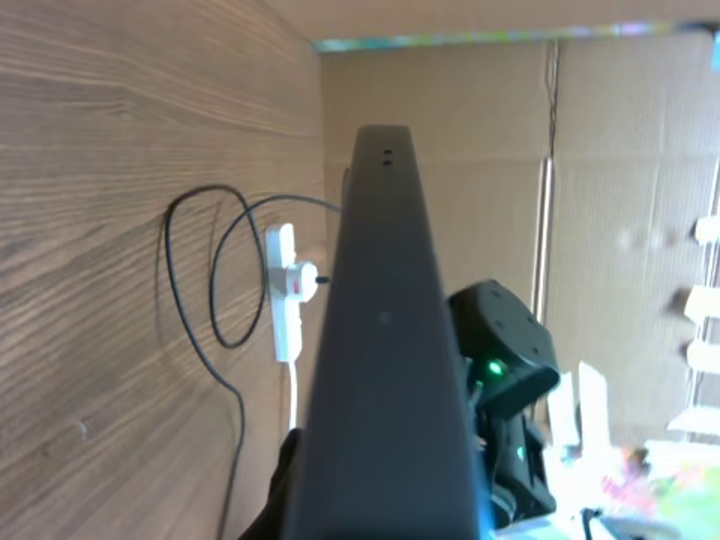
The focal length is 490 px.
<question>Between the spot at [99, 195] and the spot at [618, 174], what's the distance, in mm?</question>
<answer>894 millimeters.</answer>
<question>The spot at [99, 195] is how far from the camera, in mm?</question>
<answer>347 millimeters.</answer>
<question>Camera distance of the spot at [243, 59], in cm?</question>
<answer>59.3 centimeters.</answer>
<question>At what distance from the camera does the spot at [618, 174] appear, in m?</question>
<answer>0.921 meters.</answer>
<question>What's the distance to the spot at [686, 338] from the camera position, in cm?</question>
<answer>96.7 centimeters.</answer>
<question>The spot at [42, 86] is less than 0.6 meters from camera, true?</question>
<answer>Yes.</answer>
